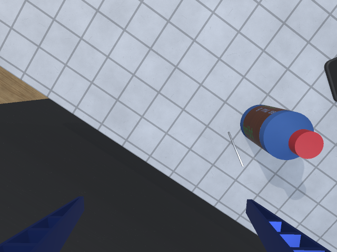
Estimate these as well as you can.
The scene depth at the spot at pixel (139, 57) is 35 centimetres.
Between the spot at pixel (119, 85) and the bottle near (281, 132), the one more in the foreground is the bottle near (281, 132).
Measured point to point, the spot at pixel (3, 219) and the bottle near (281, 132) are 40 centimetres apart.
From where the picture was taken, the spot at pixel (230, 97) is about 36 centimetres away.
Between the spot at pixel (175, 214) and the spot at pixel (127, 239), the more distant from the lens is the spot at pixel (175, 214).
